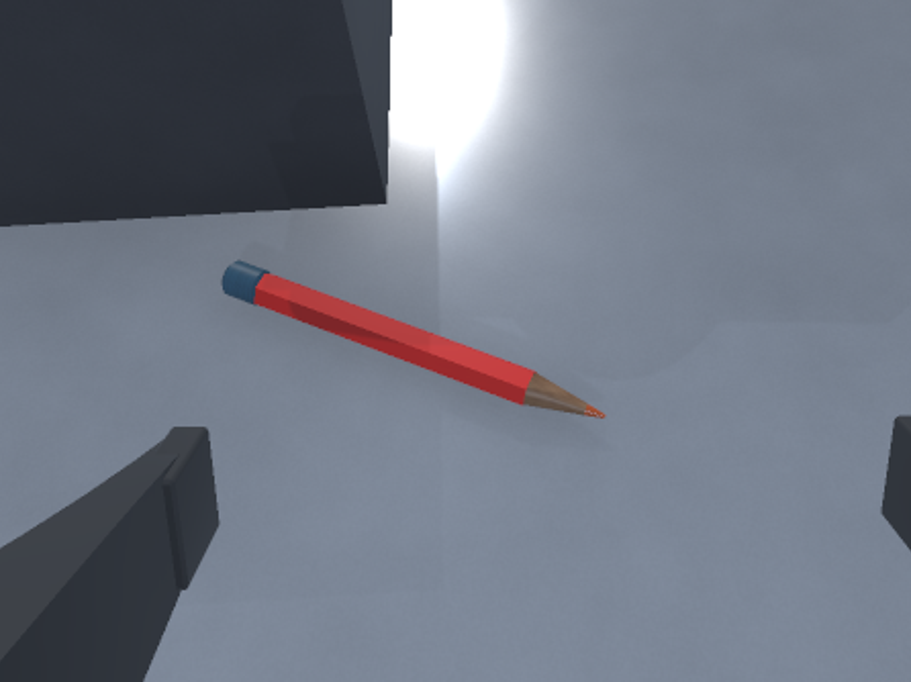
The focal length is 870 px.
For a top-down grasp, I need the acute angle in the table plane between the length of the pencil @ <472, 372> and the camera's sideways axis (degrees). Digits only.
25
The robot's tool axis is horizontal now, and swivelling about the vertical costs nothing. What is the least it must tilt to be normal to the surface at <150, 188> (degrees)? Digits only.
0
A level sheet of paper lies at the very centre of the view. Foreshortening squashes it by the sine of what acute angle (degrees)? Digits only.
61
